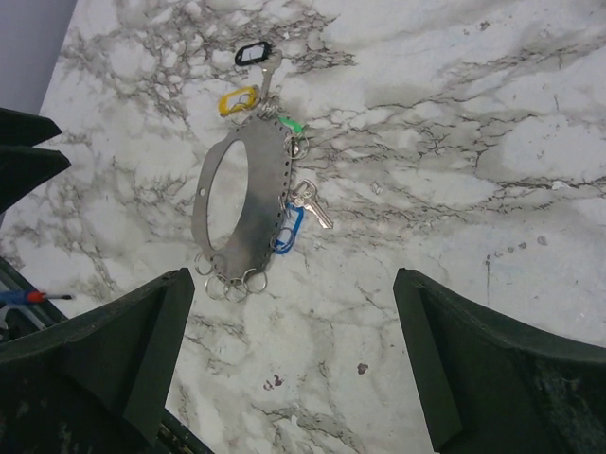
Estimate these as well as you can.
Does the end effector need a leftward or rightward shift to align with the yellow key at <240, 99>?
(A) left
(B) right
A
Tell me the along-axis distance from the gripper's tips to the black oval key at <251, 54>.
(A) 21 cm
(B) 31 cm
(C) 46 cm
B
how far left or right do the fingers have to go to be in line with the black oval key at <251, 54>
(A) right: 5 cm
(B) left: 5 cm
B
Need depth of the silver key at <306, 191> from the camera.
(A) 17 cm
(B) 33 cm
B
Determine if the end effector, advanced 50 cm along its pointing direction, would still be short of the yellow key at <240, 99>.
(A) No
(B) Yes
A
